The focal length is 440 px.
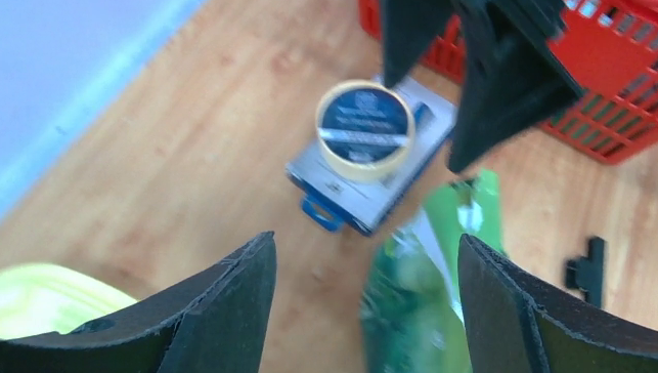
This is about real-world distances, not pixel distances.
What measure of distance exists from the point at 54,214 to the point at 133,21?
0.262 meters

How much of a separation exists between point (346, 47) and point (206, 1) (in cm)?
21.1

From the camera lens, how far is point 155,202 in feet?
1.680

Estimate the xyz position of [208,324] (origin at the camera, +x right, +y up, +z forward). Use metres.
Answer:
(-0.023, -0.026, 0.086)

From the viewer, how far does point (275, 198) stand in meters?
0.511

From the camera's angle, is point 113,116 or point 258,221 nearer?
point 258,221

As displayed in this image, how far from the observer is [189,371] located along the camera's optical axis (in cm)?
7.8

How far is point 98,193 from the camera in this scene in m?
0.518

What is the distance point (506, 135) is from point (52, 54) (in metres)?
0.499

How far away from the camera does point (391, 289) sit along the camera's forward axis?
0.347 meters

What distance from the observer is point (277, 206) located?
50.7 cm

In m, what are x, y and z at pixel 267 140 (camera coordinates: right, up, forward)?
(-0.072, 0.055, 0.544)

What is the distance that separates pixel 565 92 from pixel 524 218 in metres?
0.310

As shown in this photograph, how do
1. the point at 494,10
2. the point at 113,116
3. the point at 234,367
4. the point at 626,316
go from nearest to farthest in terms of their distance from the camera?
the point at 234,367
the point at 494,10
the point at 626,316
the point at 113,116

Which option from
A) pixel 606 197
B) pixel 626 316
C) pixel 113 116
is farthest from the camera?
pixel 113 116

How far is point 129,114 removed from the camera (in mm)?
562

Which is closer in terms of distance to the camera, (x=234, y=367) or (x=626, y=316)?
(x=234, y=367)

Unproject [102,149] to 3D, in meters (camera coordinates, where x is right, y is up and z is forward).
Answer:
(-0.262, 0.044, 0.542)

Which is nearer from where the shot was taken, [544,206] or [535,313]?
[535,313]

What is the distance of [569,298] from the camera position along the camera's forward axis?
90 mm

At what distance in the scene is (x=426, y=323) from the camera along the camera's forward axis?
30.9cm

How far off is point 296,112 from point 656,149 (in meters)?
0.466

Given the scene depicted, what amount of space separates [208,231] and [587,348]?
0.468 m
